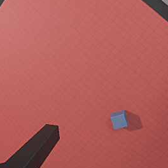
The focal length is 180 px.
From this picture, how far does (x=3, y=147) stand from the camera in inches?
21.30

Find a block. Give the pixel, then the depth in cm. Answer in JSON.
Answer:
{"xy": [119, 119], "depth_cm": 39.2}

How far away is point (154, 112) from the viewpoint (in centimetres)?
40.0

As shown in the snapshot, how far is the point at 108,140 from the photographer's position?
1.451 ft

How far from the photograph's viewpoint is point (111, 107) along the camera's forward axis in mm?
424

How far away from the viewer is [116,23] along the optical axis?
385 mm

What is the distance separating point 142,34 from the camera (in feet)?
1.23

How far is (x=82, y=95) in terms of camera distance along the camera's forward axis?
17.16 inches
